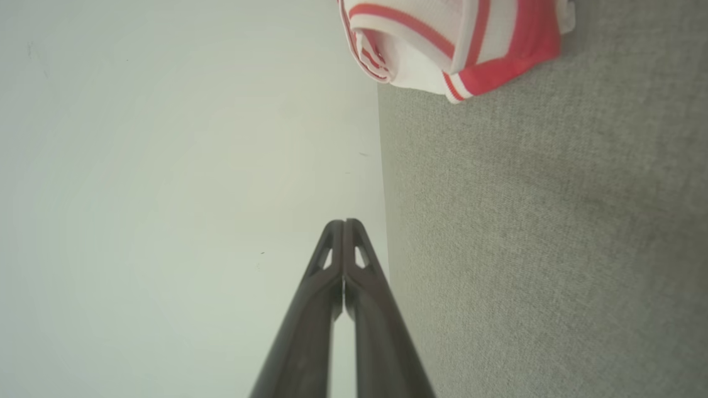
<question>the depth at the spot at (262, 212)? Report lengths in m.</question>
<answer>0.564 m</answer>
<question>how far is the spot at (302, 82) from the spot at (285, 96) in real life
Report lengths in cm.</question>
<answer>3.6 cm</answer>
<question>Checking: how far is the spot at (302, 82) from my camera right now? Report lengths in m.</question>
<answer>0.506 m</answer>
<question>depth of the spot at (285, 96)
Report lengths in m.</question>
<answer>0.510 m</answer>
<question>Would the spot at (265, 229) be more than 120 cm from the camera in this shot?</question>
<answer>No</answer>
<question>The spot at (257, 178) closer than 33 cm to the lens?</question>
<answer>No</answer>
